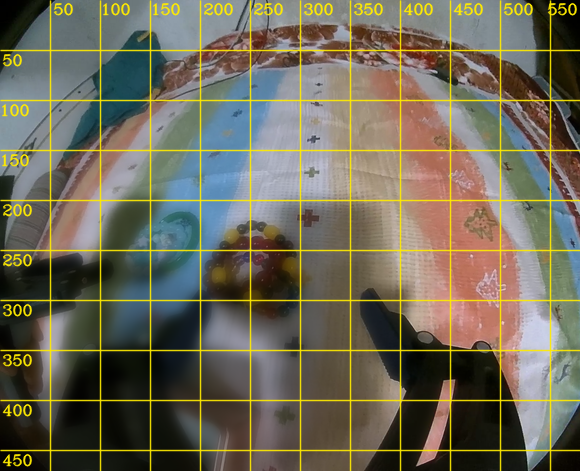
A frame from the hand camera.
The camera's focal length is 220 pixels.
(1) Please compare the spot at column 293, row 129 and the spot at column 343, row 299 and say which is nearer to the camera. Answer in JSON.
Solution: {"estimate": "spot at column 343, row 299"}
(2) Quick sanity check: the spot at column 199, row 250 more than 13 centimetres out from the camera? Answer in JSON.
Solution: {"estimate": true}
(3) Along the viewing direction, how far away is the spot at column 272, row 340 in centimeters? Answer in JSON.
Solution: {"estimate_cm": 15.9}
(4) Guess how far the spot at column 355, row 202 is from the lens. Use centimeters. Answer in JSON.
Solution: {"estimate_cm": 20.7}
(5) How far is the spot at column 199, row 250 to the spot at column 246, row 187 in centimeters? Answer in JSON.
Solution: {"estimate_cm": 8.6}
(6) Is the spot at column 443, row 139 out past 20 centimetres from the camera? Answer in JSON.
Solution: {"estimate": true}
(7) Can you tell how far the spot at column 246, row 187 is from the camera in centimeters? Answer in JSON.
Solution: {"estimate_cm": 24.1}
